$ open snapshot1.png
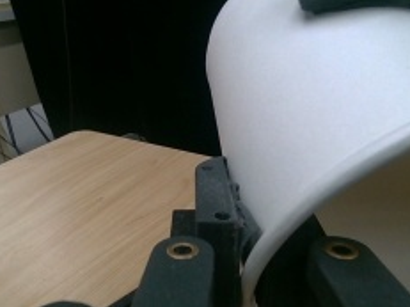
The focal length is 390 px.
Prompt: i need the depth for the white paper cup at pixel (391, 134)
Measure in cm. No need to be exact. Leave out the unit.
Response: 6

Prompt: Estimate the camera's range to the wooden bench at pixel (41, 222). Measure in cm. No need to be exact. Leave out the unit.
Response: 37

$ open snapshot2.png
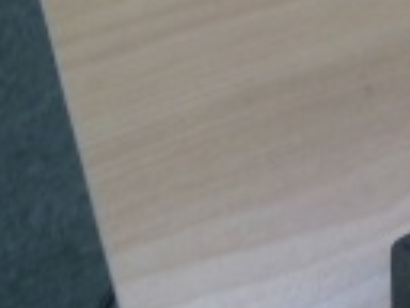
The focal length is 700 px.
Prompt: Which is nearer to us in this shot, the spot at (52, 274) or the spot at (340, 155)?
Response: spot at (340, 155)

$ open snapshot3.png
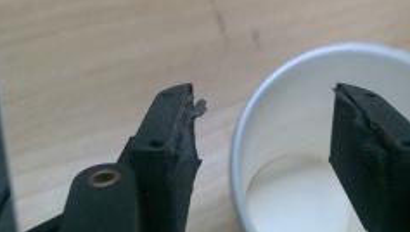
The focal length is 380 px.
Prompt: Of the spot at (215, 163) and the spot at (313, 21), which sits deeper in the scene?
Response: spot at (313, 21)

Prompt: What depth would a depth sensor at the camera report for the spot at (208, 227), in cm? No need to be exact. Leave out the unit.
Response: 21

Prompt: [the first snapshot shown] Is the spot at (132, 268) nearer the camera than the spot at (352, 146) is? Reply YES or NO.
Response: NO

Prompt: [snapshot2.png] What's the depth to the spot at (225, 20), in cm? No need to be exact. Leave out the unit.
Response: 28

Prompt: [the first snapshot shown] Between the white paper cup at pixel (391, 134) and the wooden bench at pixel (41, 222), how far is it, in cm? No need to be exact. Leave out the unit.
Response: 37

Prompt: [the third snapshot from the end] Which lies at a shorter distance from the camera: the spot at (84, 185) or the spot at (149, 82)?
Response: spot at (84, 185)

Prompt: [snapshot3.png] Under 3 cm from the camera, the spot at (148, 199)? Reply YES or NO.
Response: NO

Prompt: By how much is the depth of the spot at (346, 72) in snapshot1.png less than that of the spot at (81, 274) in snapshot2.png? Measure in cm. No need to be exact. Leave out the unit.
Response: 91

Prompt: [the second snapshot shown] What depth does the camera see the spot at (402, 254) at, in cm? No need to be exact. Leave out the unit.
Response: 10

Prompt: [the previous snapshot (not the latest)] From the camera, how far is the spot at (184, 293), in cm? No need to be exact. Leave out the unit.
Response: 24

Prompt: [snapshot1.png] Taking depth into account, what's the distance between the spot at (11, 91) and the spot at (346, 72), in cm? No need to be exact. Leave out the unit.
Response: 165

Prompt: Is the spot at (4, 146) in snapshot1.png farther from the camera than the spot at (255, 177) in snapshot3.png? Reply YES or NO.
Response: YES

